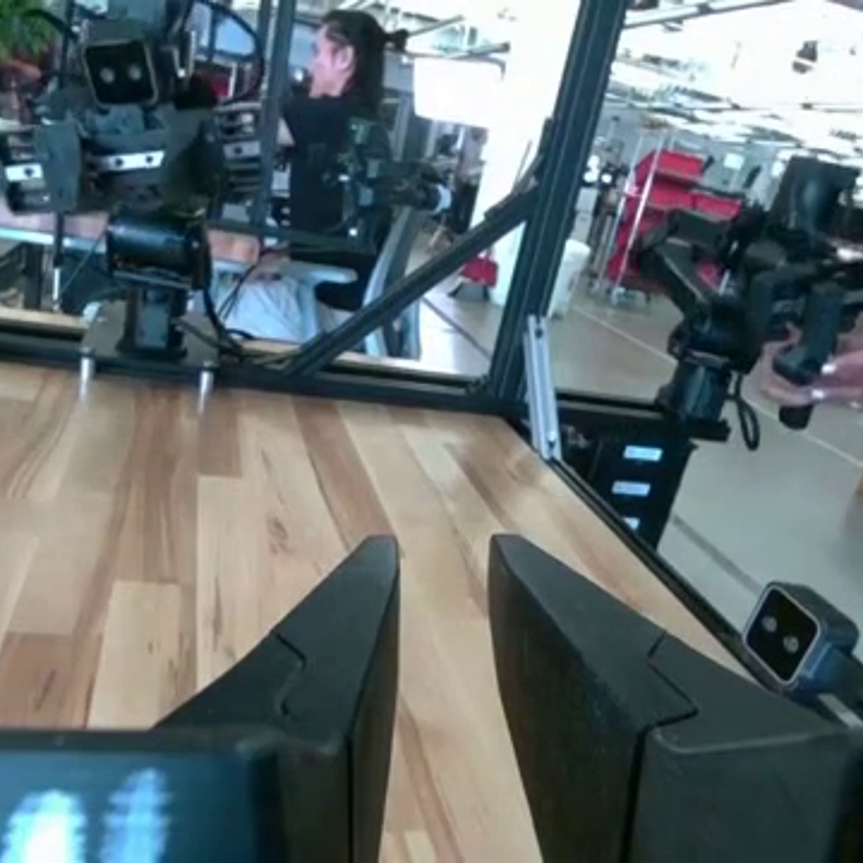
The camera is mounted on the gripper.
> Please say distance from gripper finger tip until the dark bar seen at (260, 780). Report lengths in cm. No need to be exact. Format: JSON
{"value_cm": 8}
